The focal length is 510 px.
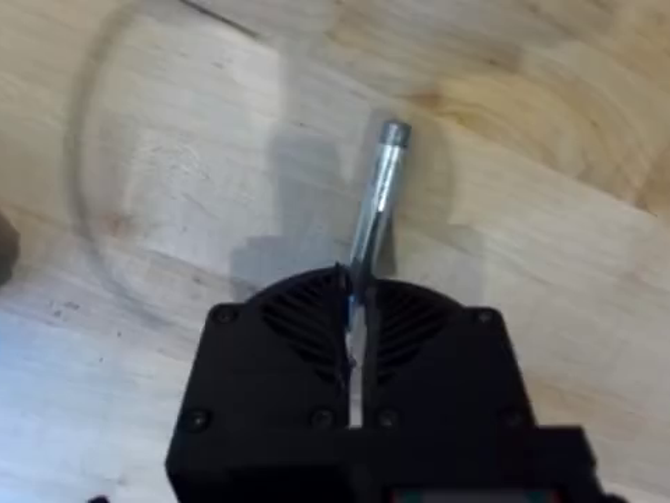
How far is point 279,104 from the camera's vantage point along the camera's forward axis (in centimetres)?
18.6

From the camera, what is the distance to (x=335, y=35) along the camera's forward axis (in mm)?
179

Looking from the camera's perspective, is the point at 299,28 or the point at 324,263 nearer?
the point at 299,28

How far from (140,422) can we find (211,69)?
158 millimetres

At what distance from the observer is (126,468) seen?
244 mm

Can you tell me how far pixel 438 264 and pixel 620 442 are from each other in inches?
6.10

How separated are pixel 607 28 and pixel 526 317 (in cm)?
12.5

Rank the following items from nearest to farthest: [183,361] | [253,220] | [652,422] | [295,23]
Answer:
1. [295,23]
2. [253,220]
3. [183,361]
4. [652,422]

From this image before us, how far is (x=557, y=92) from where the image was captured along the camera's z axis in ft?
0.642

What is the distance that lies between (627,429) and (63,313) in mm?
281

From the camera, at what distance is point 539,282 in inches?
8.99

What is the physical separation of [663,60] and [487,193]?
0.084 metres

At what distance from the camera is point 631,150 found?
0.208 metres

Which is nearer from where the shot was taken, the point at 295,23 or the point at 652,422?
the point at 295,23

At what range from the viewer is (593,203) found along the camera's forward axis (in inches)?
8.50

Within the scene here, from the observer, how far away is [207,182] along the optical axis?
19.5 cm

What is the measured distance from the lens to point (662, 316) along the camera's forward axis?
0.797 ft

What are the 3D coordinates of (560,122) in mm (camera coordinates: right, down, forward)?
(90, -52, 200)

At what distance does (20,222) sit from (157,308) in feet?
0.193

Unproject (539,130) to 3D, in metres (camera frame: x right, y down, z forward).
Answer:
(0.082, -0.048, 0.201)

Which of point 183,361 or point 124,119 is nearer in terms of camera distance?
point 124,119

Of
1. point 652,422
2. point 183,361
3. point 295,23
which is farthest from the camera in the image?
point 652,422

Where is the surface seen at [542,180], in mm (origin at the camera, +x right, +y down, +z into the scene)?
(86, -29, 209)
